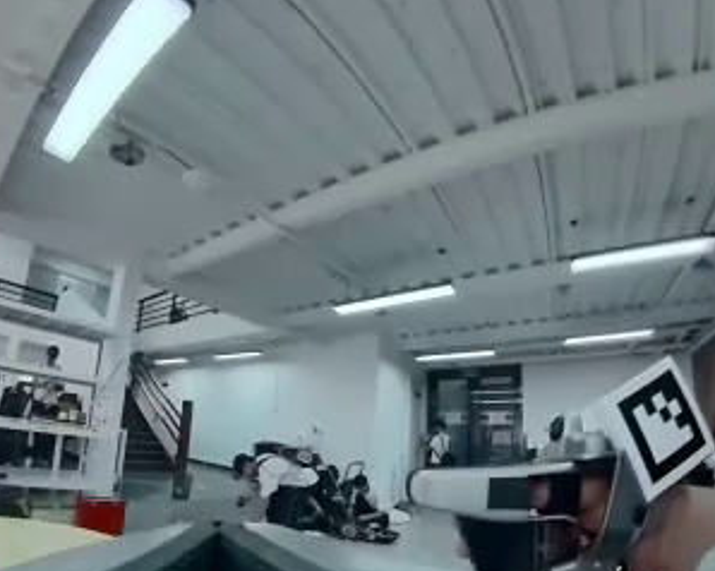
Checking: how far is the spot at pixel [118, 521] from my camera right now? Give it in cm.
177.1 cm
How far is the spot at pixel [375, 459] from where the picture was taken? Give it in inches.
183.1 in
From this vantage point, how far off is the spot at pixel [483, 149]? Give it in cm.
219.2 cm
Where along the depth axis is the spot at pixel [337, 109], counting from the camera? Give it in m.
2.042 m
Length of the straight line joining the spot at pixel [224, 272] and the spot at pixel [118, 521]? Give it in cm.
279.0 cm
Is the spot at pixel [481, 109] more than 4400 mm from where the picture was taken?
no
